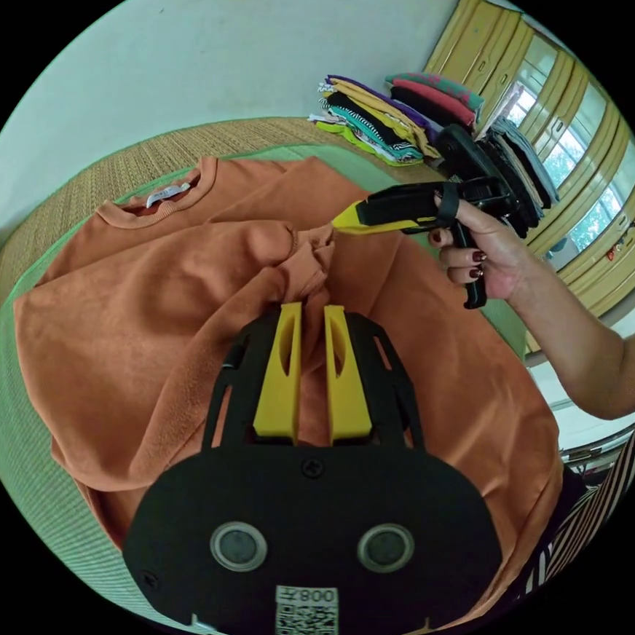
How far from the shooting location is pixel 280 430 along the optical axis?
0.062 metres

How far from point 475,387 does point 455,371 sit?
0.142ft

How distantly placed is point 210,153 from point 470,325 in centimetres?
56.3

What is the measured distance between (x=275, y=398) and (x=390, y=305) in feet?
0.661

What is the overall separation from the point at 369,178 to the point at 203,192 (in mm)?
359

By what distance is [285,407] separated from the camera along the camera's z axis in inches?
2.73

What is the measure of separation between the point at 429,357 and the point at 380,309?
8.3 cm

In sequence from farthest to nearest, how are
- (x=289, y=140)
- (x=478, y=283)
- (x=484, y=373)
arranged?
(x=289, y=140) → (x=484, y=373) → (x=478, y=283)

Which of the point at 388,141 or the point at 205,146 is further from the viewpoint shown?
the point at 388,141

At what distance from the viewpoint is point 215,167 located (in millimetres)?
248

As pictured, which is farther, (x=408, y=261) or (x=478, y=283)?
(x=408, y=261)

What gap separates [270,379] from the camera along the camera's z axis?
0.258 feet

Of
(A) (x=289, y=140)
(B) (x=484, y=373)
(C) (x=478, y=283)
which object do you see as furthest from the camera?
(A) (x=289, y=140)

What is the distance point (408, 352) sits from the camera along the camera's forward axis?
216mm

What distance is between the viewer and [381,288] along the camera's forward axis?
24.3 centimetres

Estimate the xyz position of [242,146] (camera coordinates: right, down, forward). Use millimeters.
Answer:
(-162, -371, 336)

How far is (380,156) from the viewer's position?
487 millimetres

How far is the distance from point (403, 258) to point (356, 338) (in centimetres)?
22.7

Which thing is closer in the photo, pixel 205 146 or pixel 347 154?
pixel 205 146

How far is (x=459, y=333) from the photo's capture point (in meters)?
0.249

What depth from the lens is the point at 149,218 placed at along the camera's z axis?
19.5 centimetres

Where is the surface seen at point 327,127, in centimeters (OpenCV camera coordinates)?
(3.6, -60.1, 48.7)

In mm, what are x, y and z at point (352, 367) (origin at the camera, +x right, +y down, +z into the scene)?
(15, 21, 84)
